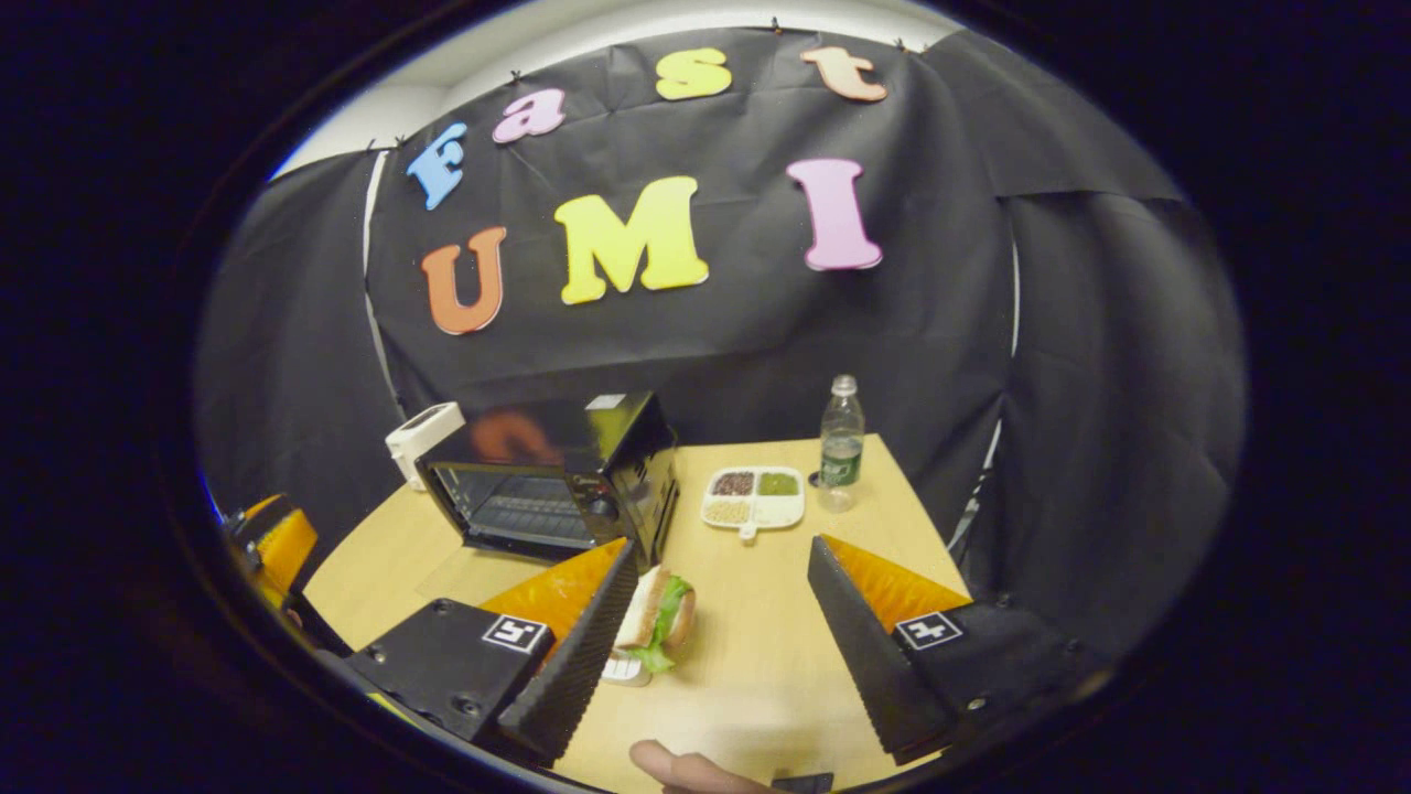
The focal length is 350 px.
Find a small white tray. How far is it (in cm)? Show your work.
Location: (772, 511)
Edge pixels: (701, 505), (804, 505)
Apparent span = 804 - 701 = 103 px
True span ≈ 16.1 cm
Distance = focal length · true span / apparent span = 350 · 16.1 / 103 = 54.7 cm
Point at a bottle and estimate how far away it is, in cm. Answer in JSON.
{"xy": [840, 470], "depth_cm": 49.1}
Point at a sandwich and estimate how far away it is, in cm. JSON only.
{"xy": [654, 630], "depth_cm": 24.7}
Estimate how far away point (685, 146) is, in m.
0.599
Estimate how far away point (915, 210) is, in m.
0.588
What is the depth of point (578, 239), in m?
0.707
